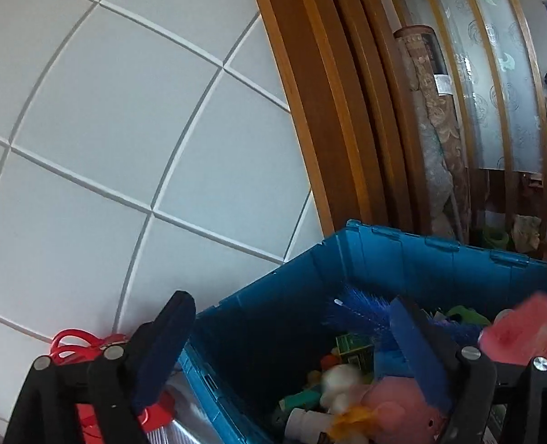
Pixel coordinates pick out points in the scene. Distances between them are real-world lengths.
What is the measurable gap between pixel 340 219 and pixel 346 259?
25.4 centimetres

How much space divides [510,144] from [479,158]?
21.4cm

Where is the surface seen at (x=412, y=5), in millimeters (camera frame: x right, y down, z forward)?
(702, -1137, 989)

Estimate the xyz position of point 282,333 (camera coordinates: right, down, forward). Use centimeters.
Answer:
(1.4, 21.0, 49.4)

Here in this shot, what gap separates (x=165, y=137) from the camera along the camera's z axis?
0.62 m

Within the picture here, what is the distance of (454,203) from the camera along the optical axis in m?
1.04

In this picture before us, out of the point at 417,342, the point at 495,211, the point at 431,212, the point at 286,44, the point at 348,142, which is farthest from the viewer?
the point at 495,211

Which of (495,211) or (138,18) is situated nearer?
(138,18)

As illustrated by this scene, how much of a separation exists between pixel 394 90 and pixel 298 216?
550mm

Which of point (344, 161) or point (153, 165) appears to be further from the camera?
point (344, 161)

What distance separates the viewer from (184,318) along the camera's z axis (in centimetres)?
10.4

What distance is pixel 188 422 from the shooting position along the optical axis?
0.50 meters

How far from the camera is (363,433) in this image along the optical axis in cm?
22.1

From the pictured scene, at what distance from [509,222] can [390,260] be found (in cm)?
112.6

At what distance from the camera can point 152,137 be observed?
603mm

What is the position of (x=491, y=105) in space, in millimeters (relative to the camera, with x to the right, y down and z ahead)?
(1030, -561, 939)

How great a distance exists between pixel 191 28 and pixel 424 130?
2.975ft

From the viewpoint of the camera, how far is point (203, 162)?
0.68m

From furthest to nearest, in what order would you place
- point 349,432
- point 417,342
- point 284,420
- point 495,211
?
1. point 495,211
2. point 284,420
3. point 349,432
4. point 417,342

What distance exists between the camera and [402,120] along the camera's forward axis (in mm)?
851

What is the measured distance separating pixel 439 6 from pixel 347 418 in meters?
1.57

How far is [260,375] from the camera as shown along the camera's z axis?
471 mm
